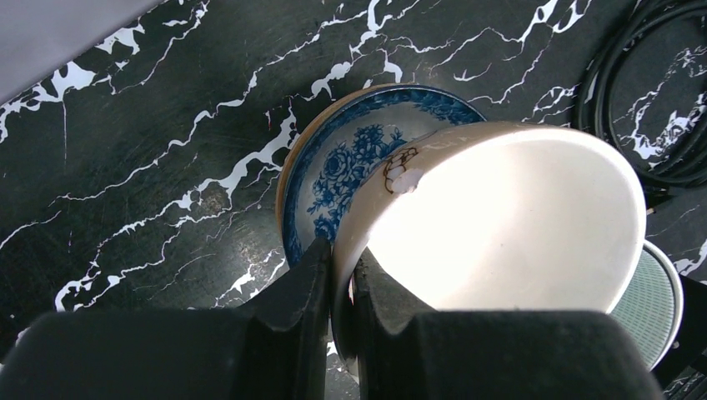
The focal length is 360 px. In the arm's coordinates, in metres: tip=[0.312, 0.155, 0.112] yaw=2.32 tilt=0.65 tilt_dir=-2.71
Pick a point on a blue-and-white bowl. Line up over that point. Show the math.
Blue-and-white bowl: pixel (396, 112)
Going straight down, the gripper lands at: (324, 217)
Error right in the image: about 0.033 m
Error up in the image: about 0.053 m
Image right, in the arm's axes = (cos(yaw), sin(yaw)) = (cos(2.32), sin(2.32)) = (-0.681, 0.732)
Image up, in the arm's axes = (-sin(yaw), cos(yaw)) = (-0.732, -0.681)
Move = error right * image right + error up * image up = 0.033 * (-0.681, 0.732) + 0.053 * (-0.732, -0.681) = (-0.061, -0.012) m
New position = tip + move = (0.312, 0.155) + (-0.061, -0.012) = (0.251, 0.143) m
Length of the move = sqrt((-0.061)^2 + (-0.012)^2) = 0.062 m
Lined up before moving (within 0.02 m)? 0.062 >= 0.02, so no
